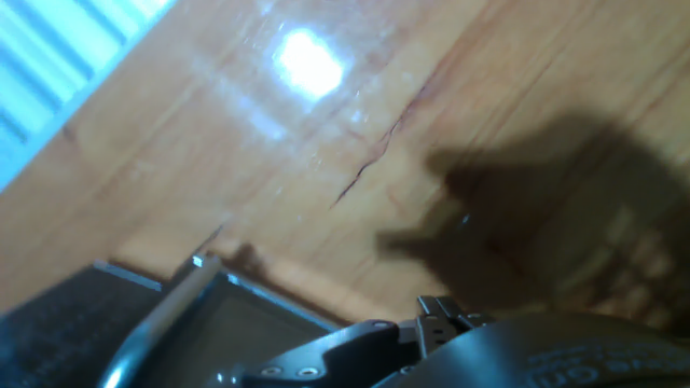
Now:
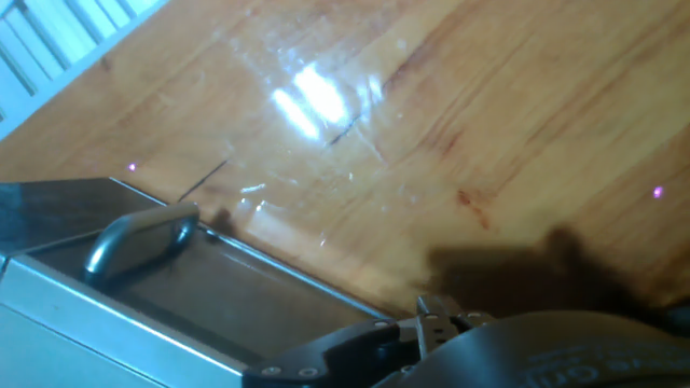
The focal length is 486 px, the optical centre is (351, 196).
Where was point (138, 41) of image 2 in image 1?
[103, 102]
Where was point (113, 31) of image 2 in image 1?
[72, 96]
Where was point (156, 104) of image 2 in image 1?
[135, 172]
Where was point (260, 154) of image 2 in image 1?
[259, 216]
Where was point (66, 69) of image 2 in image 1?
[25, 143]
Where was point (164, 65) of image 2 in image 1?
[137, 127]
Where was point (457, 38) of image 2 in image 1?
[474, 63]
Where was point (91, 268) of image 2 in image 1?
out of view
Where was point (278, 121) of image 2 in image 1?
[276, 178]
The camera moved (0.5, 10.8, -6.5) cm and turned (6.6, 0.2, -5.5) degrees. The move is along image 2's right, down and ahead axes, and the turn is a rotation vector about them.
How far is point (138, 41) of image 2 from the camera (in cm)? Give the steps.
Same point in image 1: (103, 102)
Lens distortion: small
With the camera's turn undone = (103, 102) rotated by (-6.6, -0.2, 5.5) degrees = (113, 136)
Parallax in y = 136 - 41 = 95 px
Pixels from centre = 136 - 196 = -60 px
Depth = (focal length · move down - pixels from centre · move ahead) / parallax = (486 · 10.8 - (-60) · (-6.5)) / 95 = (5248.8 - 390) / 95 = 4858.8 / 95 = 51.1 cm
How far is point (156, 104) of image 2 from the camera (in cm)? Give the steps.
Same point in image 1: (135, 172)
Lens distortion: small
With the camera's turn undone = (135, 172) rotated by (-6.6, -0.2, 5.5) degrees = (134, 207)
Parallax in y = 207 - 104 = 103 px
Pixels from centre = 207 - 196 = 11 px
Depth = (focal length · move down - pixels from centre · move ahead) / parallax = (486 · 10.8 - 11 · (-6.5)) / 103 = (5248.8 - (-71.5)) / 103 = 5320.3 / 103 = 51.7 cm
